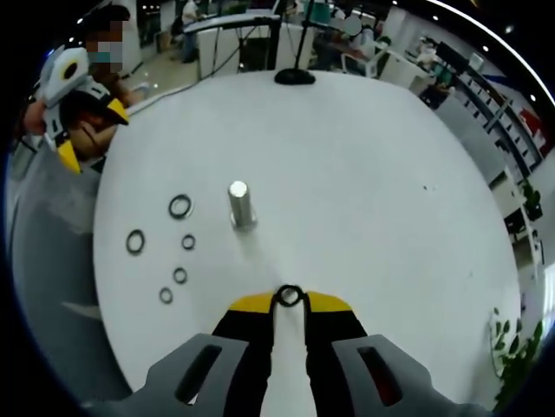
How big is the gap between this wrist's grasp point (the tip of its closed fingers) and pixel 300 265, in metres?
0.076

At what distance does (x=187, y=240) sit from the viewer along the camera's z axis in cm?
19.5

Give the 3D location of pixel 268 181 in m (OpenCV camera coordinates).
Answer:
(-0.021, -0.042, 0.244)

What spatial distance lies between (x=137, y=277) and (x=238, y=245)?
0.461 feet

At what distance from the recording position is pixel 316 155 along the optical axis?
278 millimetres

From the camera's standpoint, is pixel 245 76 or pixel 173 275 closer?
pixel 173 275

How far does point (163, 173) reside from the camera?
231mm

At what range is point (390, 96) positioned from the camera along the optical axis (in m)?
0.486

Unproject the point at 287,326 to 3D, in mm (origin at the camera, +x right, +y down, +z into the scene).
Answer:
(4, 119, 168)

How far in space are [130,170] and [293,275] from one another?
1.004ft

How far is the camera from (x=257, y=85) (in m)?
0.370

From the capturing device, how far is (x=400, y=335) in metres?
0.167

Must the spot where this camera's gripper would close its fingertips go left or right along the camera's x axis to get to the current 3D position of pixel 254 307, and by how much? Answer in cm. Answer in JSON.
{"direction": "left", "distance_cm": 1.9}

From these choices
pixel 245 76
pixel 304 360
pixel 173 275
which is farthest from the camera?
pixel 245 76

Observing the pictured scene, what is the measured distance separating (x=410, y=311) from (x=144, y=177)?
0.439 meters

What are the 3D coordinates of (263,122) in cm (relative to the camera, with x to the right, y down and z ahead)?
(-3.7, -16.0, 30.1)

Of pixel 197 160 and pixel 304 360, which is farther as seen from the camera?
pixel 197 160

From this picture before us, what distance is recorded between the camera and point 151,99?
324mm

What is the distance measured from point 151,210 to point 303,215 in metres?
0.205

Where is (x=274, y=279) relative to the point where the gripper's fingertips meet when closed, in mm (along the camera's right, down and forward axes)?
(-14, 10, 64)

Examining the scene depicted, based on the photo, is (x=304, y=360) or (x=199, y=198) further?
(x=199, y=198)

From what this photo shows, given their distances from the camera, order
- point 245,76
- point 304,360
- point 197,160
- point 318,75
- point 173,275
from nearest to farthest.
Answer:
point 304,360 < point 173,275 < point 197,160 < point 245,76 < point 318,75

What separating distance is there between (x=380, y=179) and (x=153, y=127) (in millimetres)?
444

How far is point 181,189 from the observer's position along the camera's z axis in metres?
0.222

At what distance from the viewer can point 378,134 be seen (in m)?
0.340

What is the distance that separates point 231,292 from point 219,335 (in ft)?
0.409

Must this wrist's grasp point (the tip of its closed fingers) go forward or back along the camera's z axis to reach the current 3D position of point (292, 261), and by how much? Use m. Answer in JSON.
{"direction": "forward", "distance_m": 0.075}
